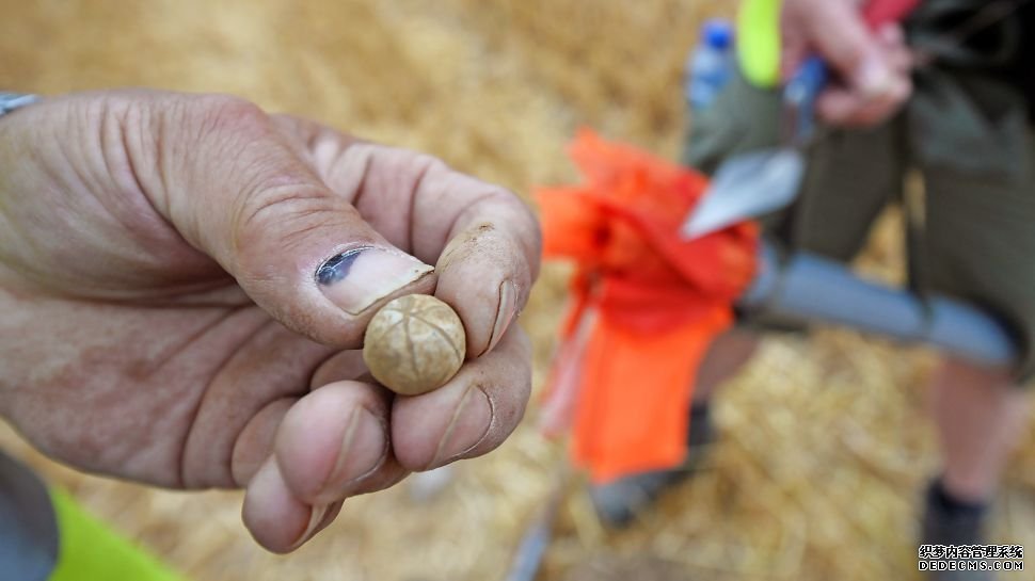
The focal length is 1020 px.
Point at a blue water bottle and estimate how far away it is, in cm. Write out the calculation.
Location: (710, 64)
Edges: (695, 110), (723, 20)
Apparent span = √((723 - 695)² + (110 - 20)²) = 94 px
True span ≈ 13.0 cm
Distance = focal length × true span / apparent span = 1020 × 13.0 / 94 = 141.1 cm
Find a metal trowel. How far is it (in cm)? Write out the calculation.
Location: (763, 165)
Edges: (695, 238), (825, 65)
Apparent span = √((825 - 695)² + (238 - 65)²) = 216 px
True span ≈ 25.4 cm
Distance = focal length × true span / apparent span = 1020 × 25.4 / 216 = 119.9 cm
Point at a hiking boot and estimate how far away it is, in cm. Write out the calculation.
Location: (656, 482)
Edges: (601, 519), (714, 428)
Apparent span = √((714 - 601)² + (519 - 428)²) = 145 px
True span ≈ 21.8 cm
Distance = focal length × true span / apparent span = 1020 × 21.8 / 145 = 153.4 cm
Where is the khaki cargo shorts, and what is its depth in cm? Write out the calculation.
Location: (875, 171)
Edges: (699, 113), (1032, 231)
Apparent span = √((1032 - 699)² + (231 - 113)²) = 353 px
True span ≈ 44.1 cm
Distance = focal length × true span / apparent span = 1020 × 44.1 / 353 = 127.4 cm
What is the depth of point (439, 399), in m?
0.738
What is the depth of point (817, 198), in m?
1.342
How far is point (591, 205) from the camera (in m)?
1.128
